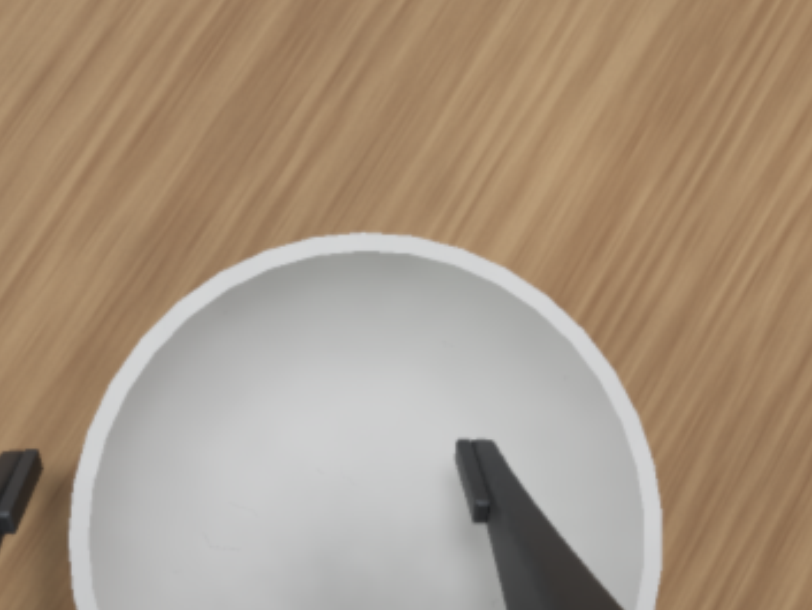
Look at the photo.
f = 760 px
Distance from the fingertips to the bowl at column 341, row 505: 3 cm.
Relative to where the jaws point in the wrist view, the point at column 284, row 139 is 4 cm up.
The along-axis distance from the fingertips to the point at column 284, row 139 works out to 5 cm.
